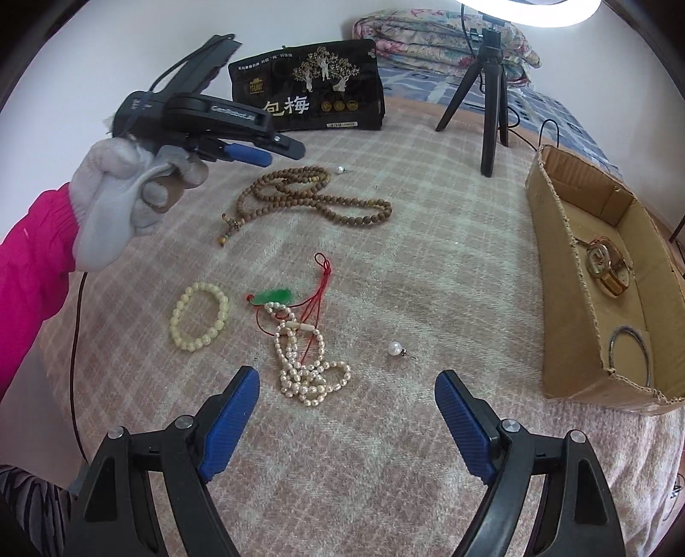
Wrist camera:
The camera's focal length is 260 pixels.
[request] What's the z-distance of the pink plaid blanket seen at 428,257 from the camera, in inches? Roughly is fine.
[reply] Roughly 8 inches.
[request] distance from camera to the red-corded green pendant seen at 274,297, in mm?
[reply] Roughly 186 millimetres.
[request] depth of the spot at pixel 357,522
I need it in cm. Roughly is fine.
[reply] Roughly 11 centimetres.
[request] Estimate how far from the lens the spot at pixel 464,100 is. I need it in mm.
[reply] Roughly 495 millimetres.
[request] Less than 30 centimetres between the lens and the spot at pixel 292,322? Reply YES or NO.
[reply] YES.
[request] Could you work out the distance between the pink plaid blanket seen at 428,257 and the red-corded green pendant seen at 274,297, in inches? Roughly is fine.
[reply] Roughly 5 inches.
